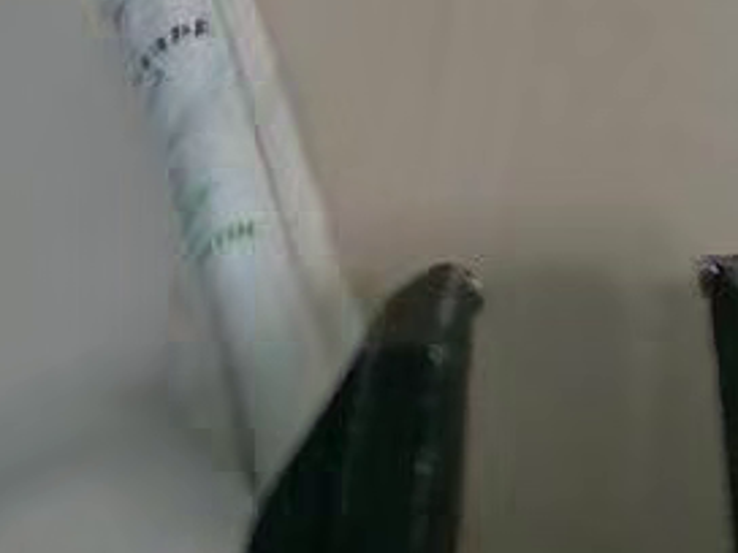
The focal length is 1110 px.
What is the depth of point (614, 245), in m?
0.126
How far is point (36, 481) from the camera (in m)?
0.140
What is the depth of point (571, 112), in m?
0.139
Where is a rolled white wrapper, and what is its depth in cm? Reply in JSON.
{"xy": [207, 128], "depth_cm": 14.7}
